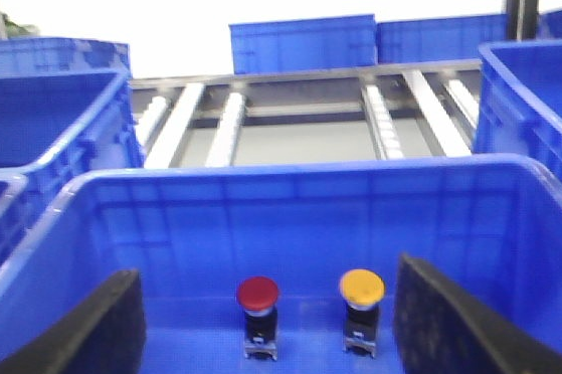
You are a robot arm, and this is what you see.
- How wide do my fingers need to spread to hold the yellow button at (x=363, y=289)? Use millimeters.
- About 37 millimeters, judging by the image.
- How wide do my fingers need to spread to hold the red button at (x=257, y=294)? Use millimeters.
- About 37 millimeters, judging by the image.
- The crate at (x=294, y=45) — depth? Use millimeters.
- Roughly 1314 millimeters.
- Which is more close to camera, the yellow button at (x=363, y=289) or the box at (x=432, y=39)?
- That would be the yellow button.
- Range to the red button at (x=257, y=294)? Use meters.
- I'd estimate 0.430 meters.
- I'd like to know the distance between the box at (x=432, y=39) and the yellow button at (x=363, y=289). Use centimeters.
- I'd say 131.7 centimeters.
